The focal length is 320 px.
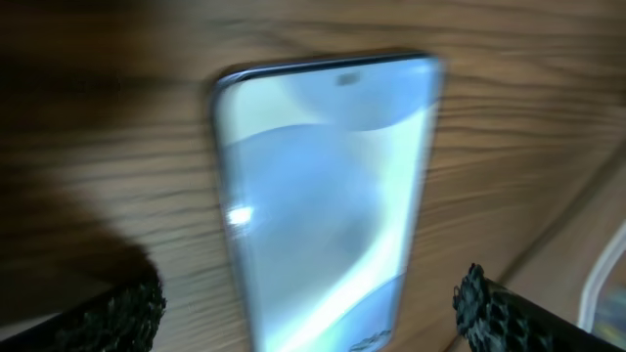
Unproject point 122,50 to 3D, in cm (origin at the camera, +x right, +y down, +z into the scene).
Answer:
(-4.1, -2.7, 6.8)

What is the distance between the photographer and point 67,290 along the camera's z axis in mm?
84

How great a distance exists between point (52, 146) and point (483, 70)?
148 mm

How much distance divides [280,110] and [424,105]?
0.061m

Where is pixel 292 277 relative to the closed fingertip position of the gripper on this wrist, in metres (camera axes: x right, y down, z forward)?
(-0.007, 0.005, 0.026)

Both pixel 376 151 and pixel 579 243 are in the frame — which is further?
pixel 579 243

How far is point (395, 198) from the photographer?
133 millimetres

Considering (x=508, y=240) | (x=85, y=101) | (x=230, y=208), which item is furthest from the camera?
(x=508, y=240)

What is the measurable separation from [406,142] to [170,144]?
0.273ft

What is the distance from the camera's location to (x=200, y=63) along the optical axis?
77mm

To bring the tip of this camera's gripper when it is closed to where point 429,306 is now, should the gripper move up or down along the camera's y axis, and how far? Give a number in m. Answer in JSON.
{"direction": "down", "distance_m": 0.053}

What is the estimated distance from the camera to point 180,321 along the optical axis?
0.356ft

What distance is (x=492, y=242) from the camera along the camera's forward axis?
0.218 meters

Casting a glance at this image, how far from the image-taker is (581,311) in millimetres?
451

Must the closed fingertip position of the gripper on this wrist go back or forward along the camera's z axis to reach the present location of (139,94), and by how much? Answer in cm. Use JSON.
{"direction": "back", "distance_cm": 2.2}

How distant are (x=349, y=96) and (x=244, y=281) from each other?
7.3cm

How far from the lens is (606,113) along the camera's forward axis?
0.223 metres

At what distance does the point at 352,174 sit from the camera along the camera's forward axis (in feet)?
0.373

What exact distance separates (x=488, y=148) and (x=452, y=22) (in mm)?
74

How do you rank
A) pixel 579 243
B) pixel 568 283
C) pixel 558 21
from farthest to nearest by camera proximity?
pixel 568 283
pixel 579 243
pixel 558 21

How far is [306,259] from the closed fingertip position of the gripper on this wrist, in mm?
26

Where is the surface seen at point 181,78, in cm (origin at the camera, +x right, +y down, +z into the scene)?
(-3.2, -2.4, 7.6)

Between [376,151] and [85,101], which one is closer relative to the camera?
[85,101]

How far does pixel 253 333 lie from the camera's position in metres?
0.129

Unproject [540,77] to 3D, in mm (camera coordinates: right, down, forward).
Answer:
(113, -49, 157)

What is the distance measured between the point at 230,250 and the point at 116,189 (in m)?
0.041

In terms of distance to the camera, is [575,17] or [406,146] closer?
[406,146]
